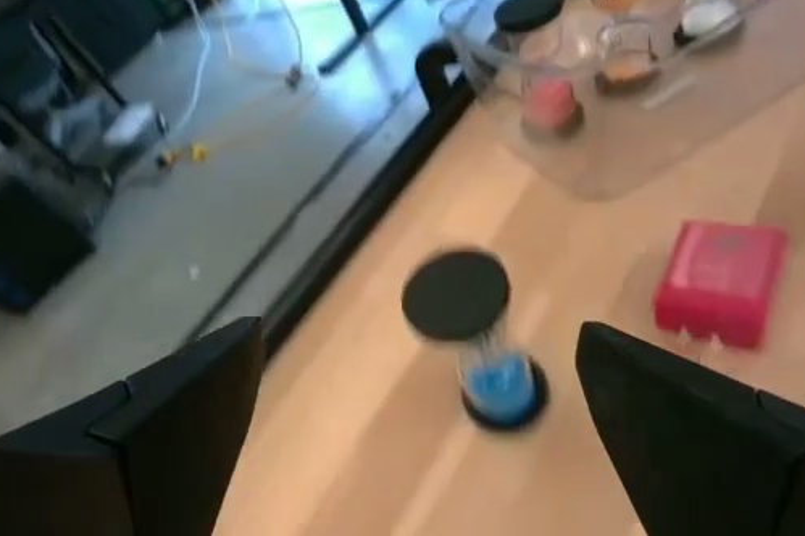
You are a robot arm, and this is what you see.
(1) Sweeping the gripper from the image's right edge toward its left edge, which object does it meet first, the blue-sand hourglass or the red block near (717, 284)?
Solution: the red block
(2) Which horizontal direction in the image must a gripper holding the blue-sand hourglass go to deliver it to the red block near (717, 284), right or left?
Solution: right
